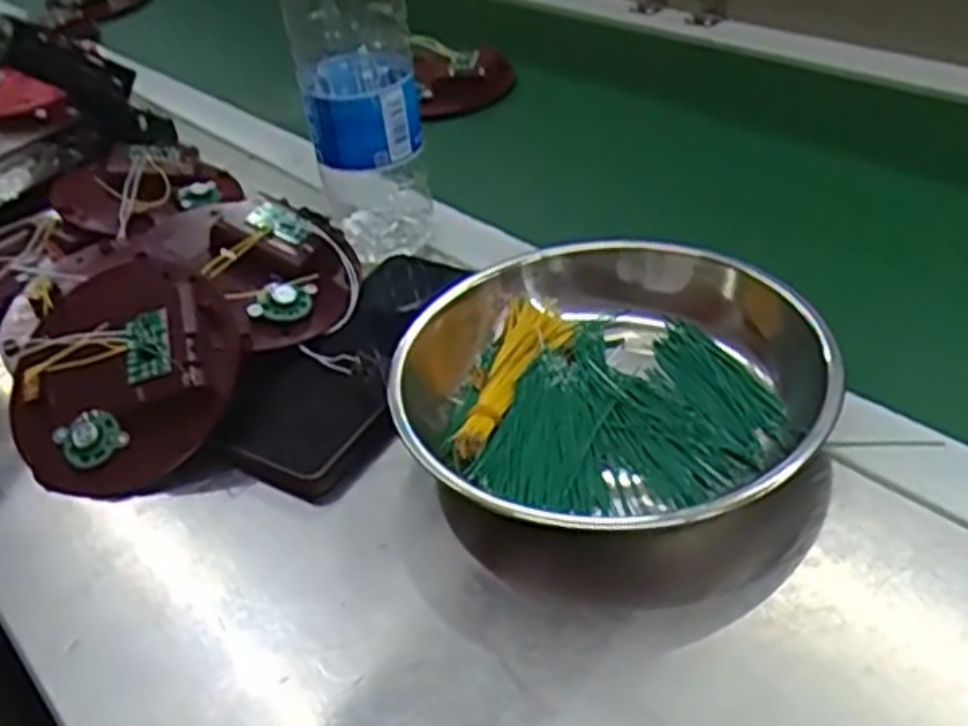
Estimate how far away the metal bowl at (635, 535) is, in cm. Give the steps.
Opposite edges: (386, 397), (845, 397)
True size ≈ 20.0 cm
Apparent size = 845 − 386 = 459 px
Focal length ≈ 930 px
Distance from the camera = focal length × true size / apparent size = 930 × 20.0 / 459 = 40.5 cm
